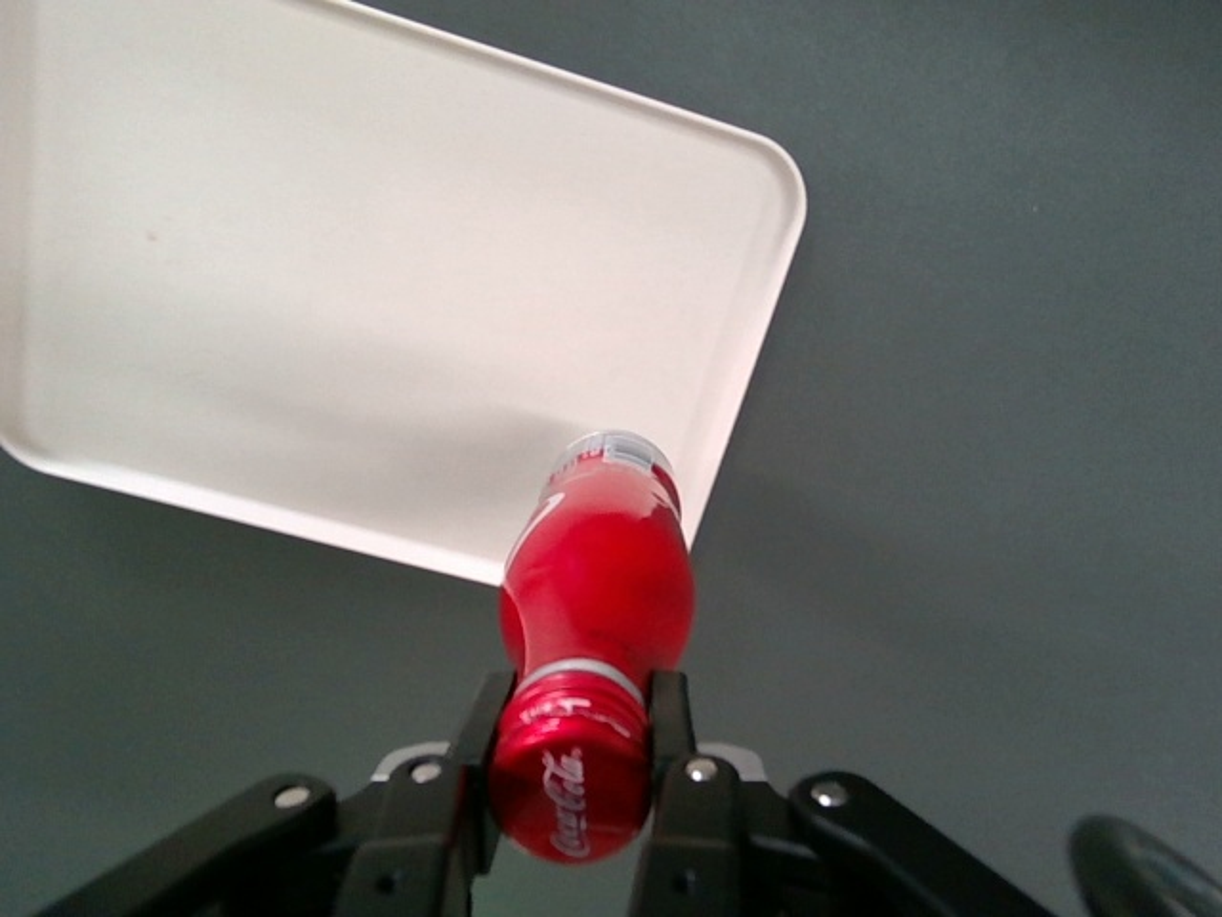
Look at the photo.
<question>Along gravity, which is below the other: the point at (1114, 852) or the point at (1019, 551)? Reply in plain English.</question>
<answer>It's the point at (1019, 551).</answer>
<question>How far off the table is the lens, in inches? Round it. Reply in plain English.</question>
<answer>The camera is at 15 inches.</answer>
